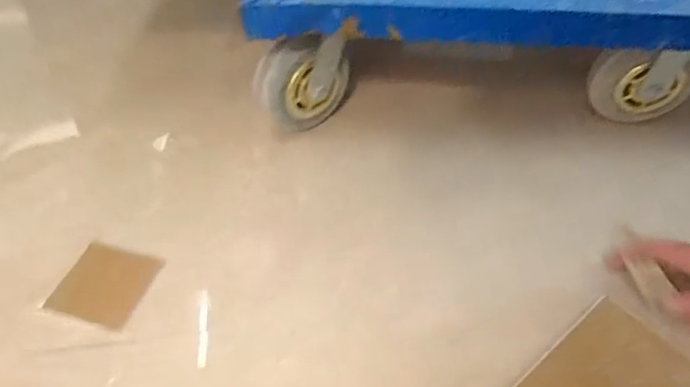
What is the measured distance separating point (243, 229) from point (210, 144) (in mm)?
161

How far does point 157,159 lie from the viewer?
679 millimetres

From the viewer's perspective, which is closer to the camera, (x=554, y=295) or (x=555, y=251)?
(x=554, y=295)

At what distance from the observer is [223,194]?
2.113ft

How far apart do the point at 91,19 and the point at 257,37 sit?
0.765 metres

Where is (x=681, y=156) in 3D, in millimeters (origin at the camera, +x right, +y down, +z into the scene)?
(478, -53, 728)

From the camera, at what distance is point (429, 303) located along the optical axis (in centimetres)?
56.5

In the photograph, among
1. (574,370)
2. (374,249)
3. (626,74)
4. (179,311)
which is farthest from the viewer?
(626,74)

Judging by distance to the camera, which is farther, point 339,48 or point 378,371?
point 339,48

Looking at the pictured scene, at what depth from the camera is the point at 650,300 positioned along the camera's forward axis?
533 mm

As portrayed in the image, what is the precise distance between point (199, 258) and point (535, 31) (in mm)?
451

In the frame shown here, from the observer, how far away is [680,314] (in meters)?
0.522

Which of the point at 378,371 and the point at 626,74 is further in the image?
the point at 626,74

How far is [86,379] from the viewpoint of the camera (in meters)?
0.479

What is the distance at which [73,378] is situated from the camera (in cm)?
48.0

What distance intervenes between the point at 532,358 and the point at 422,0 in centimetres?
38.8

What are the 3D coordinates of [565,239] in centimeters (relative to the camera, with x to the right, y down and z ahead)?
(28.7, 5.9, 66.4)

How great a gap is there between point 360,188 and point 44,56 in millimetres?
965

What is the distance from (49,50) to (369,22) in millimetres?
989

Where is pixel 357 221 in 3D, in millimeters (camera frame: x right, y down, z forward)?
(16, 36, 652)

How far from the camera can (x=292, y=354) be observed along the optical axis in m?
0.501

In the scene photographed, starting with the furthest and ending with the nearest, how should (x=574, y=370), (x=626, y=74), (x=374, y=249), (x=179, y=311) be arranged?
(x=626, y=74) → (x=374, y=249) → (x=179, y=311) → (x=574, y=370)

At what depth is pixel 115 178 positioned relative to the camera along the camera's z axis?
26.13 inches
